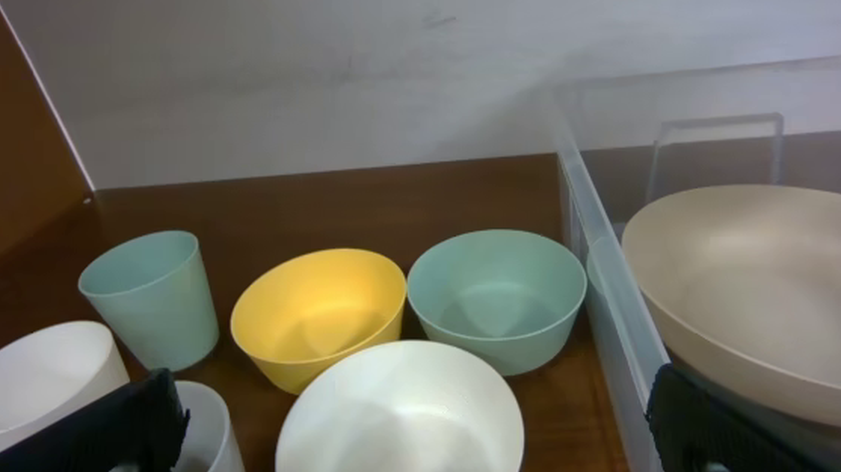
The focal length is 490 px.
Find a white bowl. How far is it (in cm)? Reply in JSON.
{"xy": [405, 422], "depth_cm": 28.4}
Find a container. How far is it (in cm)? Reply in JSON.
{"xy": [317, 309], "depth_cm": 38.8}
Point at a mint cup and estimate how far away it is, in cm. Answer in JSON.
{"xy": [499, 281], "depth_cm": 38.9}
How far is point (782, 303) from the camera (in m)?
0.326
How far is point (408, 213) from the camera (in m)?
0.521
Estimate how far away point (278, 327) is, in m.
0.364
